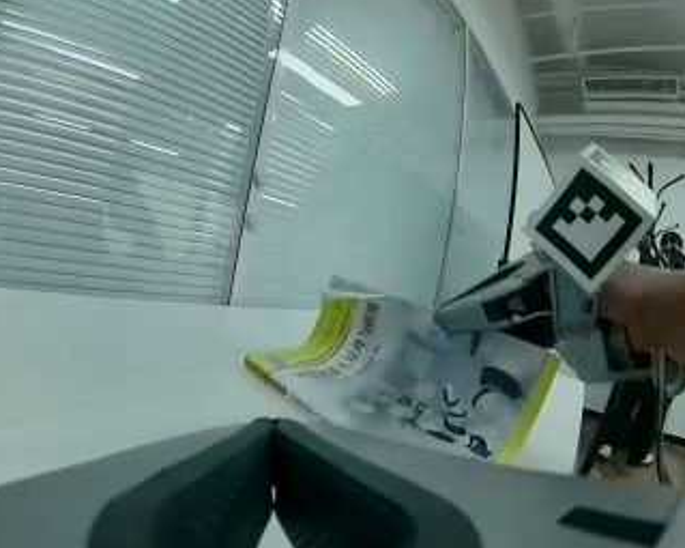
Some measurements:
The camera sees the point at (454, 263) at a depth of 156.4 cm.
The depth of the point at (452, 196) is 143.6 cm.
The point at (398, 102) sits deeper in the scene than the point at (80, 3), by 70.6 cm.
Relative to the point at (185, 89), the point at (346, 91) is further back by 32.9 cm.
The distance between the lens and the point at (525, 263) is 27.2 cm.
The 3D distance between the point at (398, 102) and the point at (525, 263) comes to 93.7 cm.
